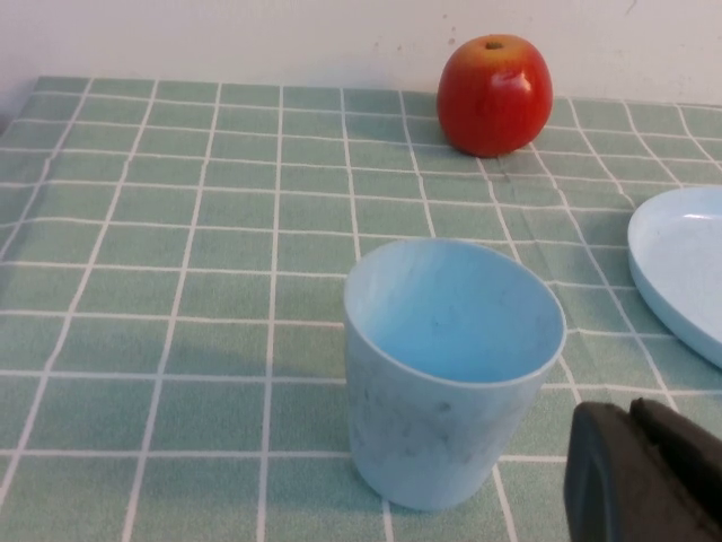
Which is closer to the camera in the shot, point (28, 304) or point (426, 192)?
point (28, 304)

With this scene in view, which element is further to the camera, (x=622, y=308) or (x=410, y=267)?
(x=622, y=308)

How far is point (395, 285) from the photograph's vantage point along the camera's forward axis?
26.2cm

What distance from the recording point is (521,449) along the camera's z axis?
291 mm

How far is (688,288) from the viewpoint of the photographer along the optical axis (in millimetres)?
388

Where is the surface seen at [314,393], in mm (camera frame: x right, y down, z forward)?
(-22, 51, 304)

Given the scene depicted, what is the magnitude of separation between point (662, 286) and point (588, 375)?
3.69 inches

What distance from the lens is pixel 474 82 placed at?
45.8cm

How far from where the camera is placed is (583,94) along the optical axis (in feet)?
1.934

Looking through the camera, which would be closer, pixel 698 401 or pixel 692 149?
pixel 698 401

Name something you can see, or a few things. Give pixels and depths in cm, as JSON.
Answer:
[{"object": "cup", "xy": [450, 366], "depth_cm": 28.5}, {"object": "apple", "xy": [495, 93], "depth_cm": 45.6}, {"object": "plate", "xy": [687, 272], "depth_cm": 40.0}]

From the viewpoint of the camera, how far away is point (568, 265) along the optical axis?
1.311 feet

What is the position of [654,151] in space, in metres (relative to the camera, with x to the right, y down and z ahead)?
(0.222, -0.096, 0.527)

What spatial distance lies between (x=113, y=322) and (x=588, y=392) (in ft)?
0.739

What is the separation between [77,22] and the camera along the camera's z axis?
1.669ft

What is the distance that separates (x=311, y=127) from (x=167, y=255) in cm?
17.7

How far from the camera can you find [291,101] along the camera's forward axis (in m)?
0.531

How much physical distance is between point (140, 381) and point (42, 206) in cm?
15.6
